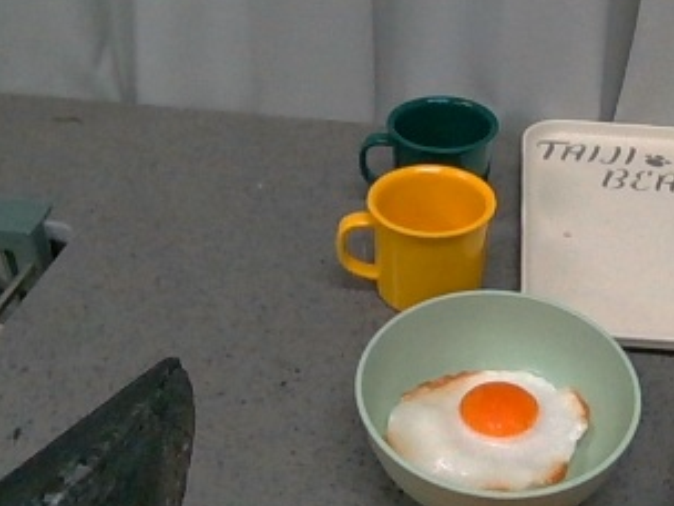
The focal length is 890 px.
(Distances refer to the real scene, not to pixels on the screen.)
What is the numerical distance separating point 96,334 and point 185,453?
46.2 cm

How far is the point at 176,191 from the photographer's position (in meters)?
0.682

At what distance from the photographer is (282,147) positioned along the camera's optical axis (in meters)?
0.733

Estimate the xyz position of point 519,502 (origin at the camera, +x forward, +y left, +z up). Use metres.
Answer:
(0.365, -0.076, -0.104)

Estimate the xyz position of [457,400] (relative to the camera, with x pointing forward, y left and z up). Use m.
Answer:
(0.449, -0.062, -0.075)

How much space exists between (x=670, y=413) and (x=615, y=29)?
13.38 inches

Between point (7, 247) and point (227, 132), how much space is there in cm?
20.0

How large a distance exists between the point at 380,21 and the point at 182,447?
65.2cm

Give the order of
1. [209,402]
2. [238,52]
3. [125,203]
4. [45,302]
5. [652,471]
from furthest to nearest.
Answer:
1. [238,52]
2. [125,203]
3. [45,302]
4. [209,402]
5. [652,471]

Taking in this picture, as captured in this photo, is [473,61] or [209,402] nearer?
[209,402]

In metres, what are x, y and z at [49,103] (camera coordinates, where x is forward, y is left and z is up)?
(0.817, 0.248, 0.132)

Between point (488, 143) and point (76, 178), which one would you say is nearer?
point (488, 143)

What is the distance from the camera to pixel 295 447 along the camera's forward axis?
0.463 m

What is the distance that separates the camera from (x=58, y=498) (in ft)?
0.259

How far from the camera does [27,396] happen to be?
50.8cm

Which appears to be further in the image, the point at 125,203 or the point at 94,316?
the point at 125,203

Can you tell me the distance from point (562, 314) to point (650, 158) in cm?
29.5

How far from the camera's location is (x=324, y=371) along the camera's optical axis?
0.507m

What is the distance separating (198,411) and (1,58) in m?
0.454

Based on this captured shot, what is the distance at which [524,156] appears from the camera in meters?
0.682

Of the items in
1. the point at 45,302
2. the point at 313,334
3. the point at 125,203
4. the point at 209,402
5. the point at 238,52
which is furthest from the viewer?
the point at 238,52

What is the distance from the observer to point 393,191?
0.547 m

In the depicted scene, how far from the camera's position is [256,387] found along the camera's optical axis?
1.641ft
